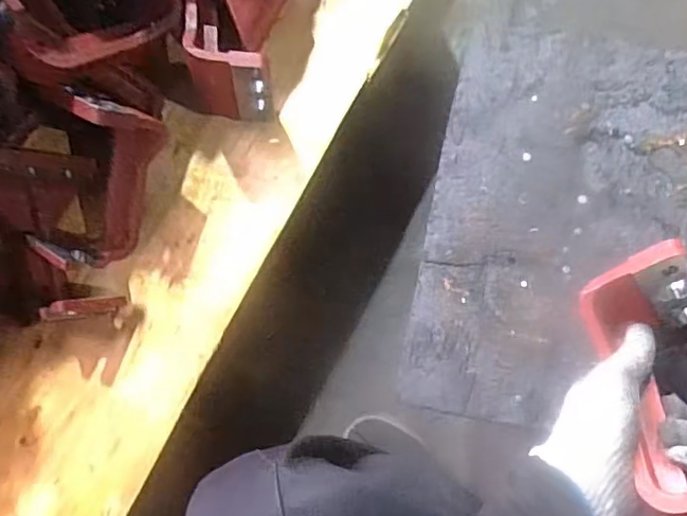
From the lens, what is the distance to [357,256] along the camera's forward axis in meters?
0.78

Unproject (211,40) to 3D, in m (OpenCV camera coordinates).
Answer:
(-0.126, -0.216, 0.681)

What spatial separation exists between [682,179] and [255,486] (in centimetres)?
41.4

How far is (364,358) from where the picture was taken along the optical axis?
0.78m

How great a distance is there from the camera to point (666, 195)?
1.544 ft

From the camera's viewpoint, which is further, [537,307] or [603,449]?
[537,307]

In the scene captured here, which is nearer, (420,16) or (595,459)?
(595,459)

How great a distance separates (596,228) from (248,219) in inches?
15.06

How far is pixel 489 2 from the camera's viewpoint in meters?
0.86

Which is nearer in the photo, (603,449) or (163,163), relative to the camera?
(603,449)

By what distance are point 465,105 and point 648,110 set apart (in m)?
0.16

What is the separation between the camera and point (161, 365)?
681 mm

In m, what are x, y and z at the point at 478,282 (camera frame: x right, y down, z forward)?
(0.117, 0.021, 0.495)

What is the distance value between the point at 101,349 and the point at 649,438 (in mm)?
586

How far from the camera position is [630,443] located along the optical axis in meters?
0.32

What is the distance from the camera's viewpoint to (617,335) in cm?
38.5

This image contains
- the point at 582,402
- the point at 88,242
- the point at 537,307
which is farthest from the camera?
the point at 88,242

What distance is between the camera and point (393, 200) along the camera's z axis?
0.81 meters

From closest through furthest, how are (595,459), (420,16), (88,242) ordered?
(595,459)
(88,242)
(420,16)

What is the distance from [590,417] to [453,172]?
0.842 ft

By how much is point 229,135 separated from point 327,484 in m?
0.50

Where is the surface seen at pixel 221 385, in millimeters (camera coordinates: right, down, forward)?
(-132, 146, 689)

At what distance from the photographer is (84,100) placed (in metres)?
0.62
